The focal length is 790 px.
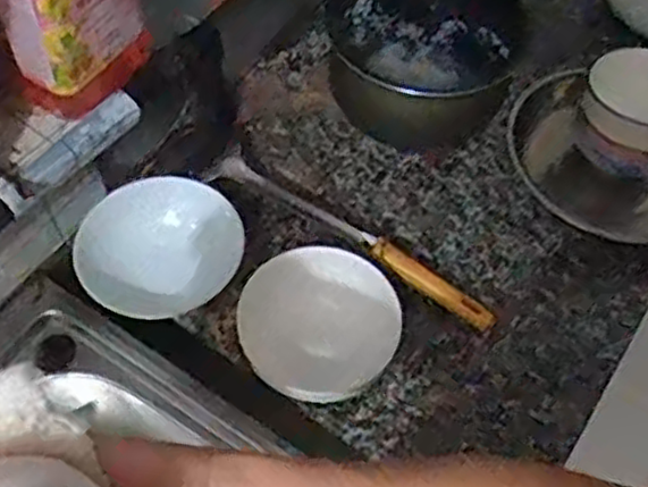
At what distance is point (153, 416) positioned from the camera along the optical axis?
702 mm

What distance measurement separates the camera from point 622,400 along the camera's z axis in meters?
1.05

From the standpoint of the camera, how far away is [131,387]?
0.71 metres

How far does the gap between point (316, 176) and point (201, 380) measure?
0.804ft

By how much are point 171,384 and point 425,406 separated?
0.734 ft

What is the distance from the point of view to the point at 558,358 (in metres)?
0.71

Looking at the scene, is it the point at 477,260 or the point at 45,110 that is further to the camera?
the point at 477,260

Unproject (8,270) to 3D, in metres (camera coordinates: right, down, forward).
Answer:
(-0.293, 0.025, 0.721)

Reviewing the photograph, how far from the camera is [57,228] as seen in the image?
0.74m

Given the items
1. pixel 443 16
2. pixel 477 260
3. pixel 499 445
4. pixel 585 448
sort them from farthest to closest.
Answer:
pixel 585 448 > pixel 443 16 > pixel 477 260 > pixel 499 445

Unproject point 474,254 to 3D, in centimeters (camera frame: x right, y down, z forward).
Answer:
(14.7, 1.1, 77.3)

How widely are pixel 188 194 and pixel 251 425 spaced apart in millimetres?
214

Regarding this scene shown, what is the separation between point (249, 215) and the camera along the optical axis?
783 millimetres

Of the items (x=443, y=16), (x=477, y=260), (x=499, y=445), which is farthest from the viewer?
(x=443, y=16)

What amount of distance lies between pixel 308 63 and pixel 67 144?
0.35 m

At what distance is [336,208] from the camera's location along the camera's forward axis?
799 mm

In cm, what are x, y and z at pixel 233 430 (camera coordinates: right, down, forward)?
(-7.9, 16.2, 68.4)

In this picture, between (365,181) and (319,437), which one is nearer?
(319,437)

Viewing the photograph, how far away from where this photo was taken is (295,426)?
0.68 meters

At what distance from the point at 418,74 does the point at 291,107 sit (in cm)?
14.7

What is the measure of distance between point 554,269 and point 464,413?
17.8 cm

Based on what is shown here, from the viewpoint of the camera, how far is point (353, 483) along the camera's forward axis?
0.41 metres

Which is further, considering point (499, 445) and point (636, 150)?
point (636, 150)
